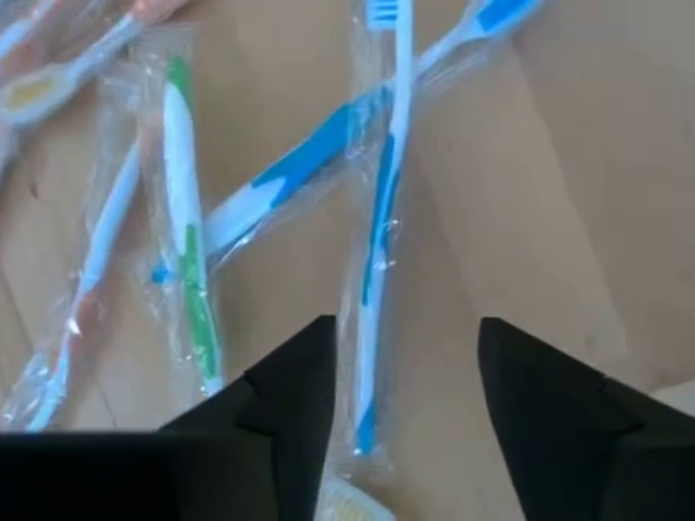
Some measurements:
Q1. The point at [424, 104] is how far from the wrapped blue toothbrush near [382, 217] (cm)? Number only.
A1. 4.5

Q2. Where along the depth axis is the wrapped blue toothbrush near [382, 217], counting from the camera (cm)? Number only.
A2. 16.7

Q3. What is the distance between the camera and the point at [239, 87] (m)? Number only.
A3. 0.184

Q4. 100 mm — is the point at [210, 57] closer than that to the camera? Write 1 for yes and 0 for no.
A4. 0

